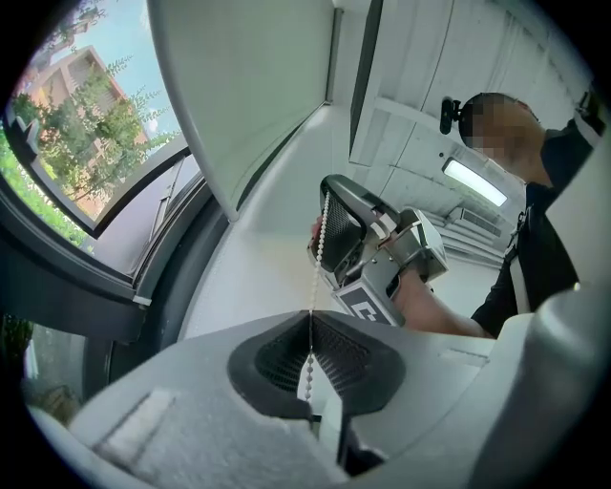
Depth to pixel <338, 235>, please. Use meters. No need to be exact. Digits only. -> 0.19
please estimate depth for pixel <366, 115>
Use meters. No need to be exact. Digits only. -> 0.94
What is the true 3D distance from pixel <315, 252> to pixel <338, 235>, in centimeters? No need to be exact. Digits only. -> 4
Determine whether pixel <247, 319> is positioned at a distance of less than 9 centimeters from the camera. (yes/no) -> no
